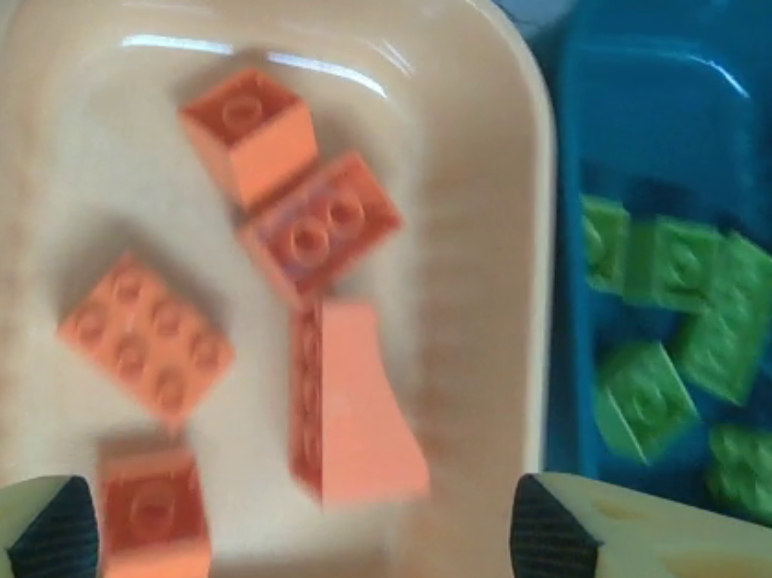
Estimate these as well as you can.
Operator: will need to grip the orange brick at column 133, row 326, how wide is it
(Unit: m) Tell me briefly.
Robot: roughly 0.031 m
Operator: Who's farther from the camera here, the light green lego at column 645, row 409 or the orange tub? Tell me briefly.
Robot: The light green lego, it's more distant.
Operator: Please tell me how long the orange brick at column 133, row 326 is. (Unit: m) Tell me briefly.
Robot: Around 0.047 m long.
